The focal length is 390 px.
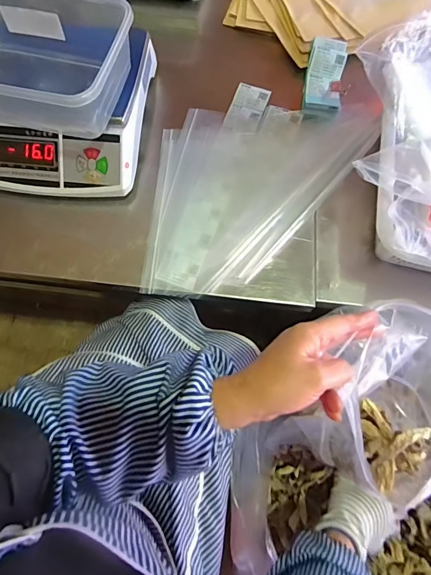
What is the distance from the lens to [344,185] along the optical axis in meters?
0.652

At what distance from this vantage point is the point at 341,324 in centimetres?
39.2

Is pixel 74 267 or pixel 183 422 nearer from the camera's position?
pixel 183 422

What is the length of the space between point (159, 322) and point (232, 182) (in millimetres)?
258

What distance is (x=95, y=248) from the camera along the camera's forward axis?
60.7 cm

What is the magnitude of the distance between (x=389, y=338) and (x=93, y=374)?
31.9 centimetres

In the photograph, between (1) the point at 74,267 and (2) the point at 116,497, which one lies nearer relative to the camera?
(2) the point at 116,497

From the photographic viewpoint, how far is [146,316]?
609 millimetres

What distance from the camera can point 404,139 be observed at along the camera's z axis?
0.541 m

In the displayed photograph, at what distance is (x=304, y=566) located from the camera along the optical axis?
54.1cm

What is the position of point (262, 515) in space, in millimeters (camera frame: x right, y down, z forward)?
(72, 351, 661)

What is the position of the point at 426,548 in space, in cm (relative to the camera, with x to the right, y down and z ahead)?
(32.5, 39.8, 67.2)

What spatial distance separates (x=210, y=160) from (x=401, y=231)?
33.1 centimetres

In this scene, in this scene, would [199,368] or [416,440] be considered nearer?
[199,368]

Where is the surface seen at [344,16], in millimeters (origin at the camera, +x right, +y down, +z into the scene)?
(264, -557, 738)

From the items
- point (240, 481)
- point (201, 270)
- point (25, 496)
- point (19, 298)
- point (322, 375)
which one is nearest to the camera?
point (25, 496)

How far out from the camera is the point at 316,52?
26.75 inches

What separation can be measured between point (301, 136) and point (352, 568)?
62.3 cm

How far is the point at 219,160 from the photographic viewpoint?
2.130 feet

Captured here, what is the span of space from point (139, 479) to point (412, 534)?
1.803 ft

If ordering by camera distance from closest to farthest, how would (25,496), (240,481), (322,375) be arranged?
1. (25,496)
2. (322,375)
3. (240,481)

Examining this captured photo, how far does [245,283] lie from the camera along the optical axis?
0.587 m

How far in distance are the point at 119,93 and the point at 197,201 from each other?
20.2cm
